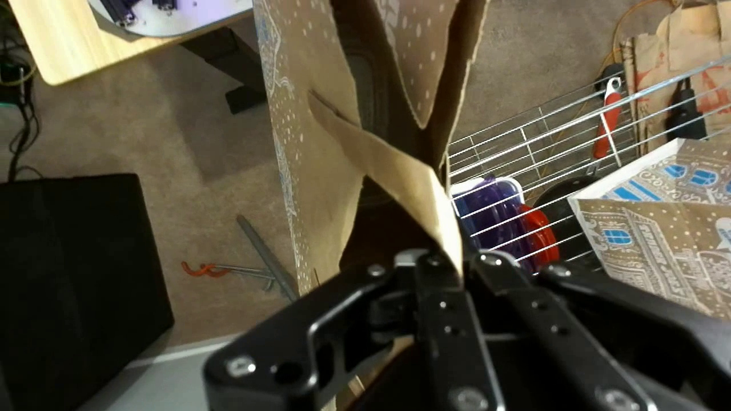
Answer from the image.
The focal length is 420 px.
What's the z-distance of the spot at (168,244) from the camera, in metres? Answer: About 1.62 m from the camera.
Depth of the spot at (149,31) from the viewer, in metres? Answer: Close to 0.62 m.
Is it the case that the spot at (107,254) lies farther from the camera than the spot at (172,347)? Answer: no
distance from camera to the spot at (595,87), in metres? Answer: Somewhere near 1.51 m.
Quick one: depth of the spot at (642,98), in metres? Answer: Around 0.87 m.
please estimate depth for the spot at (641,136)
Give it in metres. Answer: Approximately 0.88 m.
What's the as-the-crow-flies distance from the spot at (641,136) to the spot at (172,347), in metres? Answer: Roughly 1.70 m in a straight line.
